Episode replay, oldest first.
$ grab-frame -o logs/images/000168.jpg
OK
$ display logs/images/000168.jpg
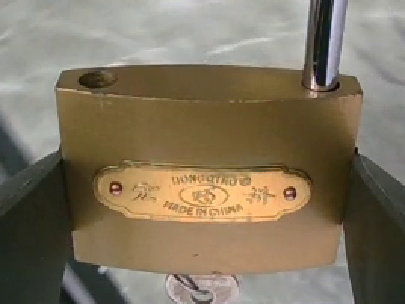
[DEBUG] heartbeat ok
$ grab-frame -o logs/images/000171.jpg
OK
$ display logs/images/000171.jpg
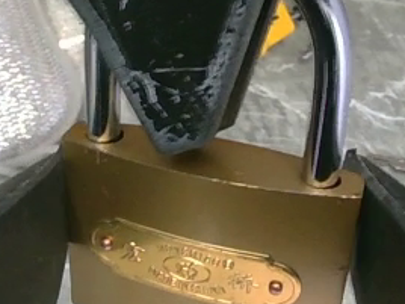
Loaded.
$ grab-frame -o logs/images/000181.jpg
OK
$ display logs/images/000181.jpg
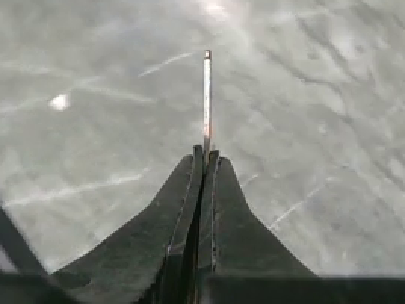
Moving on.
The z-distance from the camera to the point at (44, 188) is 33 cm.
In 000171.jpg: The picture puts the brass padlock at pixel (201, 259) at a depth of 13 cm.
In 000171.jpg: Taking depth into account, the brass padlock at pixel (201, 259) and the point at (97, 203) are 3 cm apart.
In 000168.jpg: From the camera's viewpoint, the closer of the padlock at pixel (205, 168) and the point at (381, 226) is the point at (381, 226).
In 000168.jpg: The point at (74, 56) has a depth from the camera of 29 cm.
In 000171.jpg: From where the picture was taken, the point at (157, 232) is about 13 cm away.
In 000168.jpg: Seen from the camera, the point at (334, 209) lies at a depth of 14 cm.
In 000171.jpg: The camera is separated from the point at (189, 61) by 11 cm.
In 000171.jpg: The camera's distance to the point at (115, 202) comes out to 13 cm.
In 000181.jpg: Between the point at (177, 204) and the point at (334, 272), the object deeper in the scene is the point at (334, 272).
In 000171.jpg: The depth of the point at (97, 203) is 14 cm.
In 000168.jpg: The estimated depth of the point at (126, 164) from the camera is 13 cm.
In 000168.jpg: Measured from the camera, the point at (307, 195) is 14 cm away.
